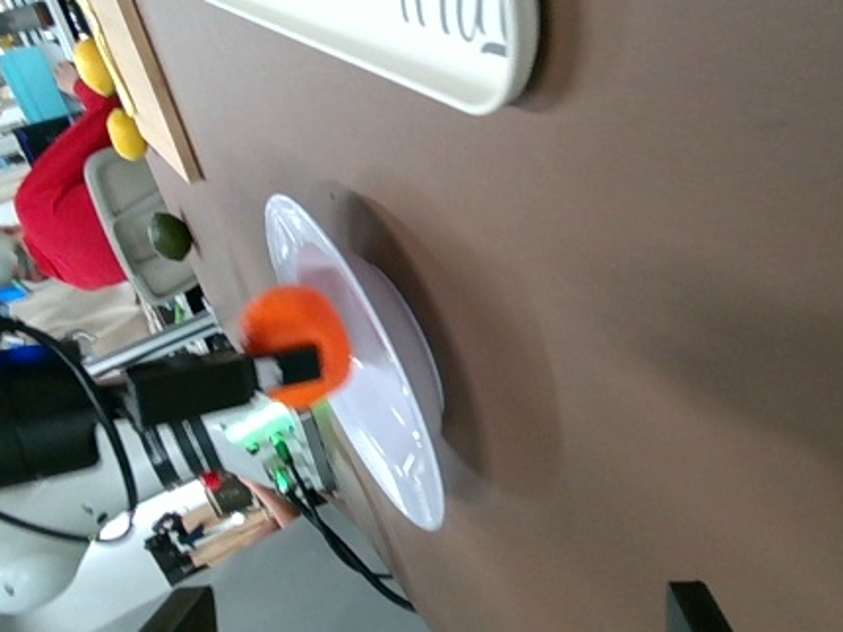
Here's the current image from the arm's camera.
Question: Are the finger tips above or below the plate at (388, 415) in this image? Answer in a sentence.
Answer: The finger tips appear below the plate at (388, 415) in the image.

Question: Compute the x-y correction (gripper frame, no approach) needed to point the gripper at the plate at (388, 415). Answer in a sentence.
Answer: The in-plane displacement from the gripper axis to the plate at (388, 415) amounts to 5.7 cm left and 4.5 cm down.

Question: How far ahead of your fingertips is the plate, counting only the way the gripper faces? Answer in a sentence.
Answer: The along-axis distance from the fingertips to the plate works out to 34.2 cm.

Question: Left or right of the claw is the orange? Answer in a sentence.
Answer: With respect to the fingers, the orange is located on the left.

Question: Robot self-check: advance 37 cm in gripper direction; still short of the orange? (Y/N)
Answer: N

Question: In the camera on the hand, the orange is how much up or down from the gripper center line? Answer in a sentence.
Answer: The tool-frame vertical offset from the gripper line to the orange comes out to 1.1 cm up.

